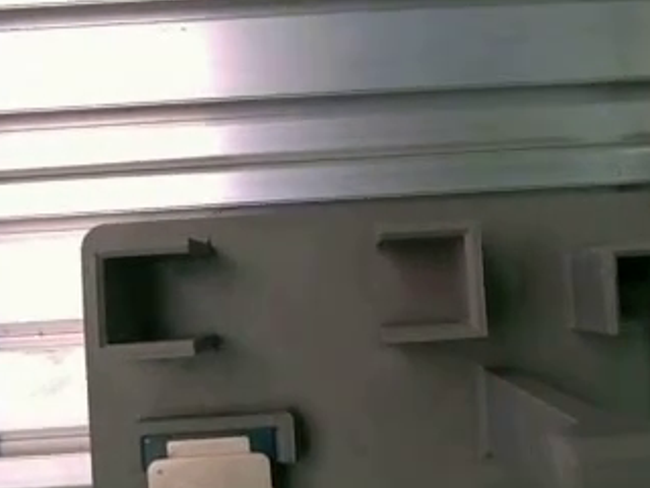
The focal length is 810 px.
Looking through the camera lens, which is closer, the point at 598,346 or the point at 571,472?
the point at 571,472

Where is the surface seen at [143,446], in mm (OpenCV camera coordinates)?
(-63, 71, 283)

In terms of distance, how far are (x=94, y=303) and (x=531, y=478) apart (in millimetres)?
144

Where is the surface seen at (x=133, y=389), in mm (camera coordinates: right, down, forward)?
(-70, 53, 297)

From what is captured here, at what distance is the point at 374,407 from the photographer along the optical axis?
0.294 meters

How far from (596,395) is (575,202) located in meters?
0.072

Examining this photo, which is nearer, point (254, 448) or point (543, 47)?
point (254, 448)

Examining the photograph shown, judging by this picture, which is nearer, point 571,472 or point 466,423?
point 571,472

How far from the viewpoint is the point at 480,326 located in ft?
0.836

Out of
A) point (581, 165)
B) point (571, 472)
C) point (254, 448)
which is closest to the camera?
point (571, 472)

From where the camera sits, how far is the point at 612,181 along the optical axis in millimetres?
302

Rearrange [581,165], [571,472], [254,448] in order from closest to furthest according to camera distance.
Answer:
[571,472], [254,448], [581,165]

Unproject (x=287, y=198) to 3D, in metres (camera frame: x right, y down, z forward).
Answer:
(-0.014, -0.017, 0.305)

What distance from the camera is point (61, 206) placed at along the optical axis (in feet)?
1.008

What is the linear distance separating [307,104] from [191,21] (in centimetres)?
5.4

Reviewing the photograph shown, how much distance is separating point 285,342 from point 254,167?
66mm

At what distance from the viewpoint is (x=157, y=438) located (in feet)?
0.930

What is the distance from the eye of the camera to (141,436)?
0.282 m

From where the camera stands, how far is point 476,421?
0.292m

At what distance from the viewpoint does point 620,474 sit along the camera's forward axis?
0.153 meters

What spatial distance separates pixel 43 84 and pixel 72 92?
0.011m

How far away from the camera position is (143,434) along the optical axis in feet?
0.927

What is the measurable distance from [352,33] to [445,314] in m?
0.111
